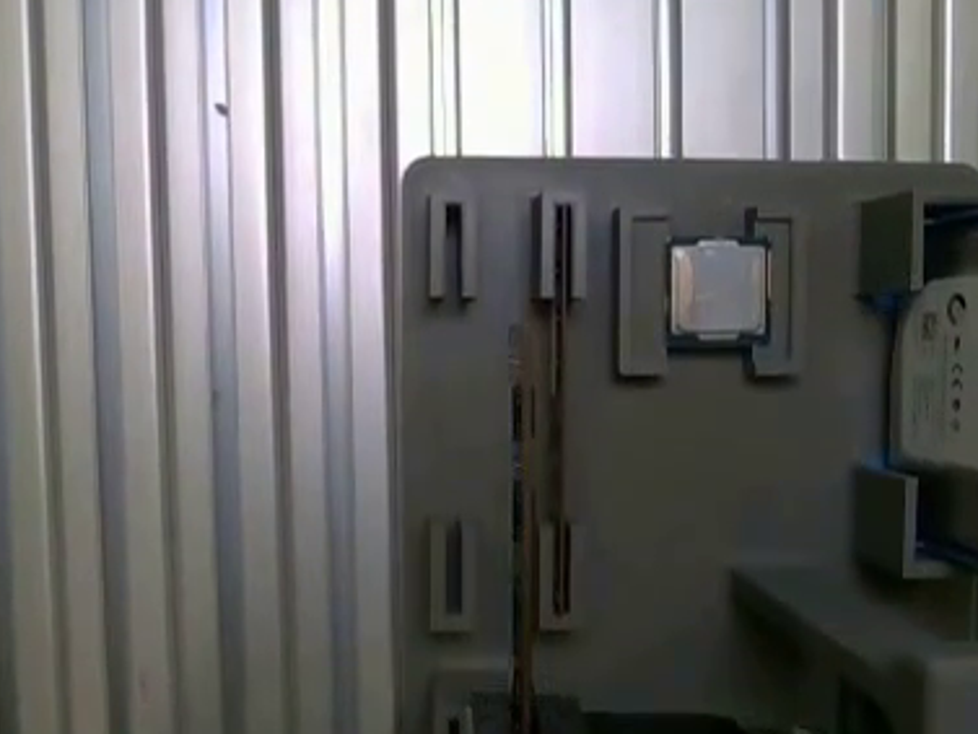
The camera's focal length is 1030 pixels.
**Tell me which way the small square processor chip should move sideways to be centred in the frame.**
left

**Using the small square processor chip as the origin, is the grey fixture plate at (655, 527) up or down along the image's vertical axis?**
down

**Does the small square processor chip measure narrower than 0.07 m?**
Yep

